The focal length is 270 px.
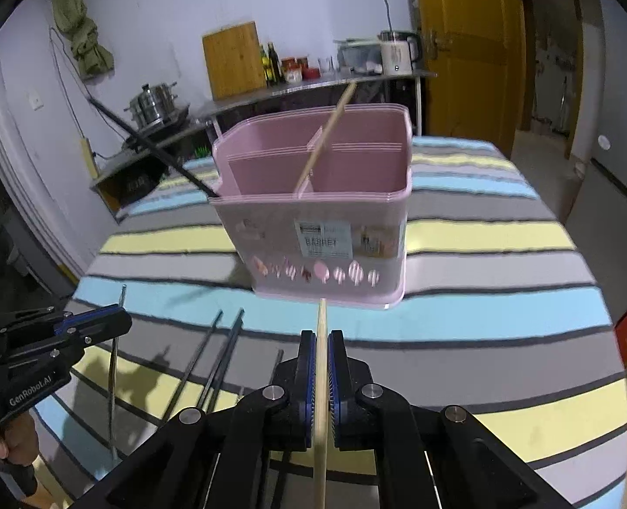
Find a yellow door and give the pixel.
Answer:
(465,54)

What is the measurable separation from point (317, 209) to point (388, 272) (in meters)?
0.074

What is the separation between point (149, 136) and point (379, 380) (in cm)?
134.9

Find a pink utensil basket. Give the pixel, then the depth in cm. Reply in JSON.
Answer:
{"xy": [321, 224], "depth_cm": 17.5}

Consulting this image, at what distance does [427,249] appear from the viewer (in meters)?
0.255

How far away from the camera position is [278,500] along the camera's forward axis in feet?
0.404

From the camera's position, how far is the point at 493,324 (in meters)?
0.179

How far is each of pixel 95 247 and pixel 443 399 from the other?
1.508 metres

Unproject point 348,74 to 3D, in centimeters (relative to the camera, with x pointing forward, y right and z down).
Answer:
(118.5, 17.9, -96.2)

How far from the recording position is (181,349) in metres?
0.225

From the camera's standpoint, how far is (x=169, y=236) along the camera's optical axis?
0.363 metres

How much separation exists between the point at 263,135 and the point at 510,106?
6.590 feet

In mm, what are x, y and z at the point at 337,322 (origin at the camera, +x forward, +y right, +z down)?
(218, 20, 57)

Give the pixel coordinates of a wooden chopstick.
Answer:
(321, 324)

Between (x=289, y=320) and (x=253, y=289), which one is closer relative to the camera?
(x=289, y=320)

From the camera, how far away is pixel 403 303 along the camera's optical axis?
8.57 inches

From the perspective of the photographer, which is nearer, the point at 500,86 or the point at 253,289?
the point at 253,289

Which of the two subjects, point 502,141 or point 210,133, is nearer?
point 210,133

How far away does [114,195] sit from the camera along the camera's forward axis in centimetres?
116.5

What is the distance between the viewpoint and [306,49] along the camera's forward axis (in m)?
1.229
